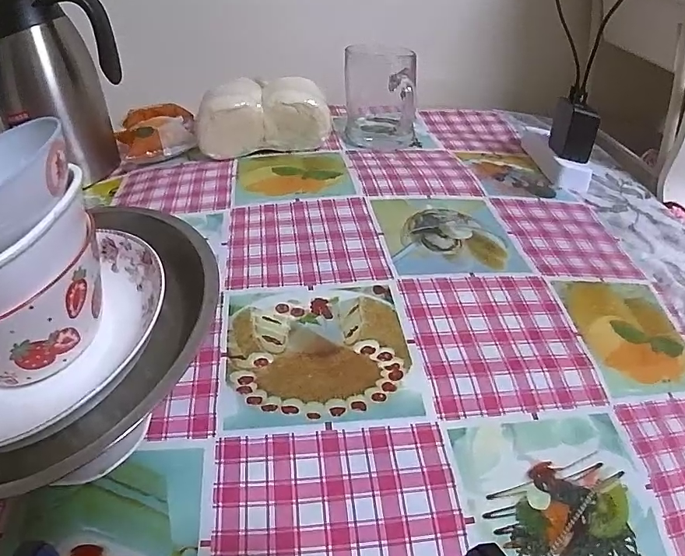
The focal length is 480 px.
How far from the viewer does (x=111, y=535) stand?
0.188 metres

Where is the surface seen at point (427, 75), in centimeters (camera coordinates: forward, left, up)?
(70.5, -14.2, 32.6)

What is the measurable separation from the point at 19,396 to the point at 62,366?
3.2 cm

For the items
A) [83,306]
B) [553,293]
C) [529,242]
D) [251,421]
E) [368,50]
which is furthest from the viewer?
[368,50]

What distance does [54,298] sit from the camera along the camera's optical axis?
197 mm

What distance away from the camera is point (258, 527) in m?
0.200

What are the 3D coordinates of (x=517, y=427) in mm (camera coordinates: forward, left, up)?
(253, -103, -79)

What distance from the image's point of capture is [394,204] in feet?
1.453

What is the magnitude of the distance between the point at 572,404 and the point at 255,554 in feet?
0.682

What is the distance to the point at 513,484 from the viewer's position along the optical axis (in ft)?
0.730

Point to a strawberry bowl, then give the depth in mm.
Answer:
[15, 323], 183 mm

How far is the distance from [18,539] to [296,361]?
19.2 centimetres

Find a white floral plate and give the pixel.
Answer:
[15, 412]

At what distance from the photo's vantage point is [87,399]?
187 mm

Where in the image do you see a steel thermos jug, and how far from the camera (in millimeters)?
[50, 66], 423 millimeters

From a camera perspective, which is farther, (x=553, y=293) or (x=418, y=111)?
(x=418, y=111)

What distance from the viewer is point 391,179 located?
1.571ft

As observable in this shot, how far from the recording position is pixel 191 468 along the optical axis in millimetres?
224

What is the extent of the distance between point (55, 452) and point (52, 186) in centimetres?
12.0

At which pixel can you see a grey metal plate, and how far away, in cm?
(61, 447), 16.9 cm

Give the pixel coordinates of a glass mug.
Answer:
(381, 97)
